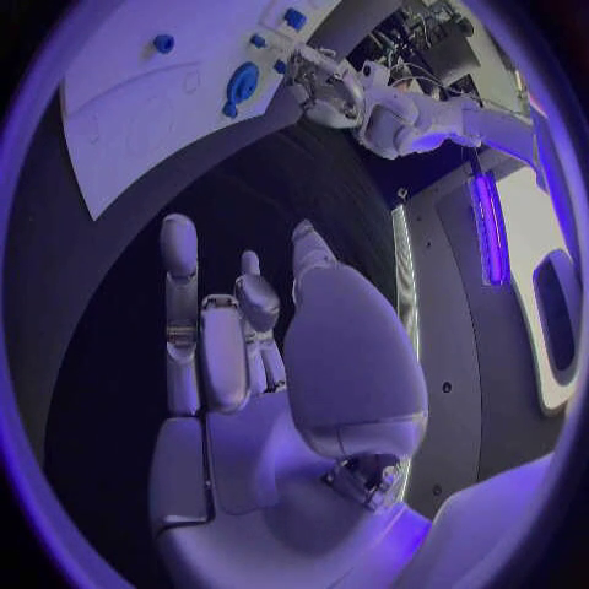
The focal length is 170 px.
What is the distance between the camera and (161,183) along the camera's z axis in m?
0.20

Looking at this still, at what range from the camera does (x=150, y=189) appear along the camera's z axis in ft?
0.58

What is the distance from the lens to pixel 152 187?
0.590 ft

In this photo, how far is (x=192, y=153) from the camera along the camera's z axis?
22.5 cm

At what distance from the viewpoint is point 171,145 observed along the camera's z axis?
0.15 meters
